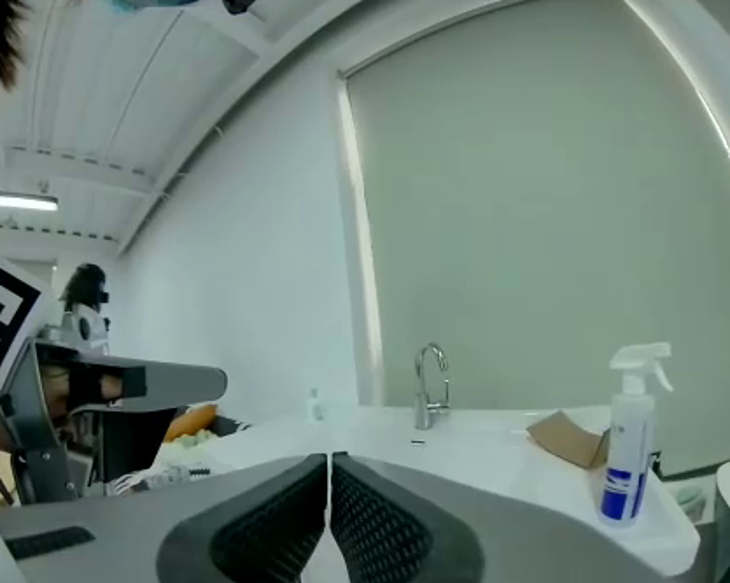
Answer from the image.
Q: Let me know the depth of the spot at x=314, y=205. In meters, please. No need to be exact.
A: about 1.16 m
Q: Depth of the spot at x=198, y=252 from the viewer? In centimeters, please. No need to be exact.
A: about 171 cm
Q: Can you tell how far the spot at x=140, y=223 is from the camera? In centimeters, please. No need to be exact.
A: about 263 cm
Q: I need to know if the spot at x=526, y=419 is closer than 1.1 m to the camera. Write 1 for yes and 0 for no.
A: 1
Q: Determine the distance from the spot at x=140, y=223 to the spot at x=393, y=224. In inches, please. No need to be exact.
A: about 133 in
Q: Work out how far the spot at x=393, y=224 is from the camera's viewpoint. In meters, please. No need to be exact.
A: about 1.12 m
